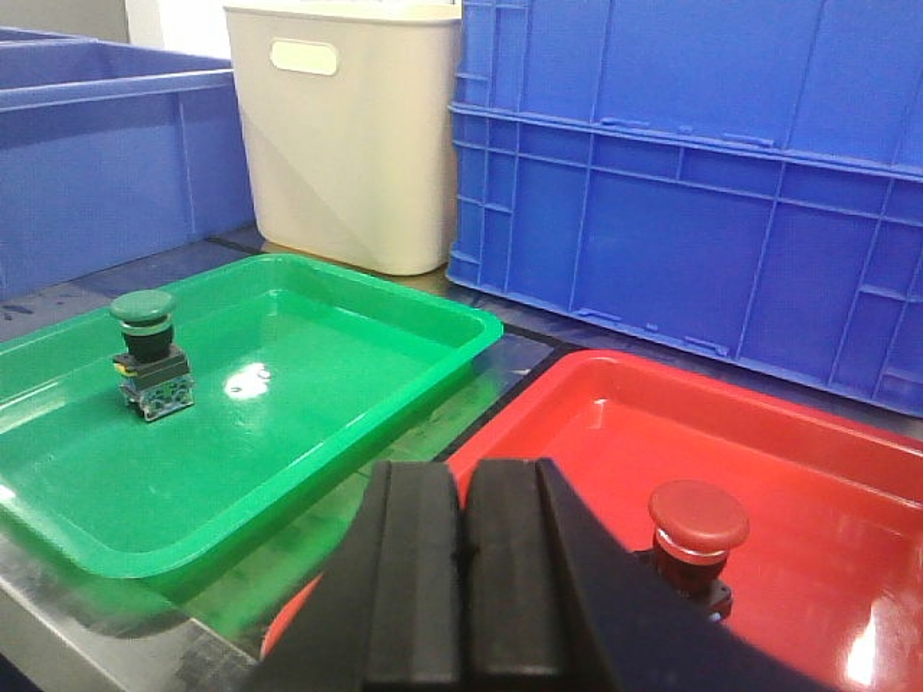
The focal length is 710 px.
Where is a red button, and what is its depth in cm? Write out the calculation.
Location: (703, 522)
Opposite edges: (655, 521), (747, 521)
Size in pixels = 747 - 655 = 92 px
Real size ≈ 3.4 cm
Distance = focal length × real size / size in pixels = 710 × 3.4 / 92 = 26.2 cm
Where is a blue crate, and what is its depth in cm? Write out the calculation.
Location: (770, 263)
Opposite edges: (673, 345), (706, 146)
Size in pixels = √((706 - 673)² + (345 - 146)²) = 202 px
Real size ≈ 15.6 cm
Distance = focal length × real size / size in pixels = 710 × 15.6 / 202 = 54.8 cm
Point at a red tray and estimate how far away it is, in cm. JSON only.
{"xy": [825, 577], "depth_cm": 35.1}
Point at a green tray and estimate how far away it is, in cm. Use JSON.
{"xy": [133, 496], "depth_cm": 38.6}
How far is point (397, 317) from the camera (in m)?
0.578
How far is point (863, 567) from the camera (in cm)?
35.8
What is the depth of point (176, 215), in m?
0.725
